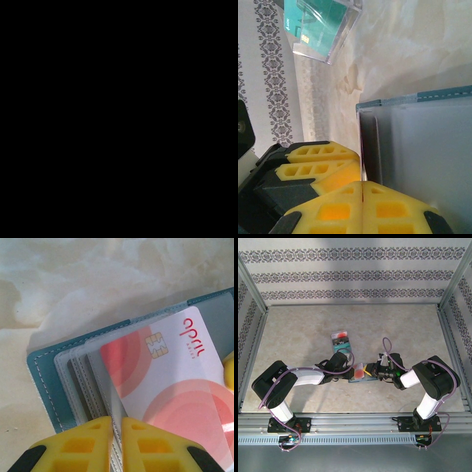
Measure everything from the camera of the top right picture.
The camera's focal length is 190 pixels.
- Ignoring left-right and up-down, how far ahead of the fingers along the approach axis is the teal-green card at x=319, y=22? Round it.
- approximately 13 centimeters
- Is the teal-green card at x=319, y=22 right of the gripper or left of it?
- left
